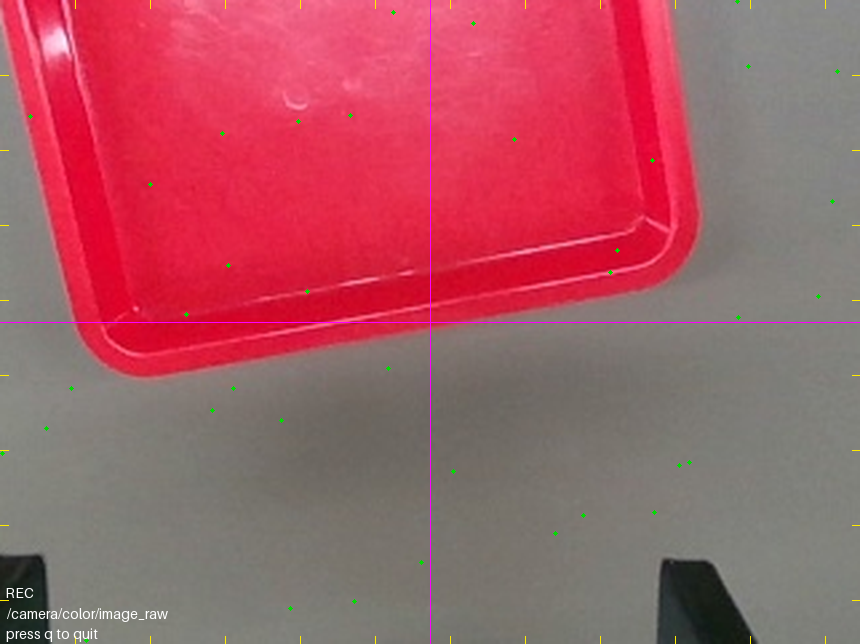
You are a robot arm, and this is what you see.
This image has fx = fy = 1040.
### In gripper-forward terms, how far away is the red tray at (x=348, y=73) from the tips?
39.3 cm

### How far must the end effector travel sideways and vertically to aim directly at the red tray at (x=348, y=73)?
left 2.9 cm and up 9.0 cm

